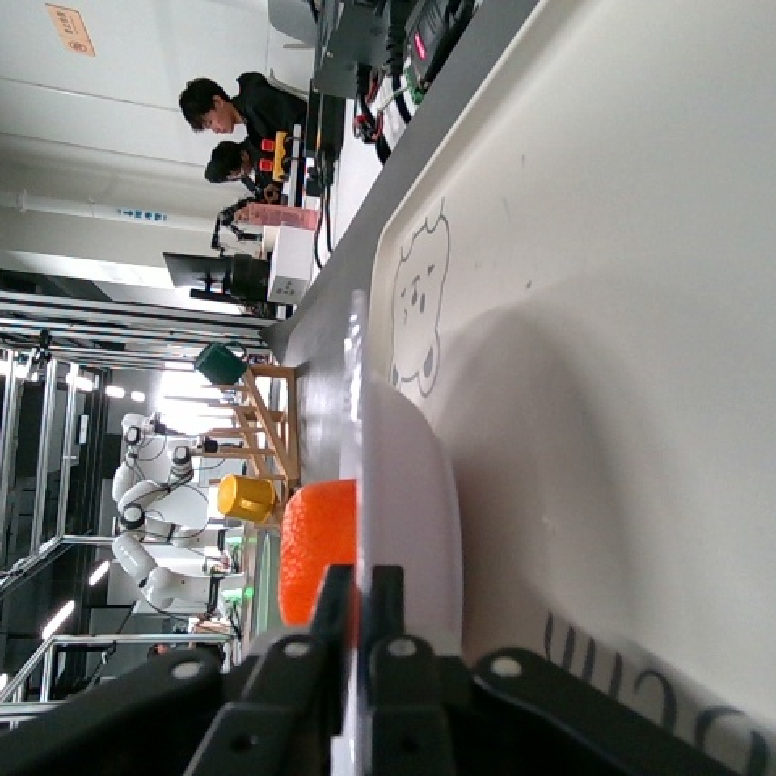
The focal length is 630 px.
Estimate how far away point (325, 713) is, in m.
0.122
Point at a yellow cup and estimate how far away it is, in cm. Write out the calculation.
Pixel: (246, 497)
Edges: (219, 494), (275, 502)
Size in pixels = √((275 - 219)² + (502 - 494)²) = 57 px
Physical size ≈ 8.9 cm
Depth = focal length × physical size / size in pixels = 630 × 8.9 / 57 = 98.4 cm
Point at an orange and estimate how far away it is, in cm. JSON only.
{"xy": [317, 526], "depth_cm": 21.5}
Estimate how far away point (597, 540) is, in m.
0.150
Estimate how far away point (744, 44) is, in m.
0.119
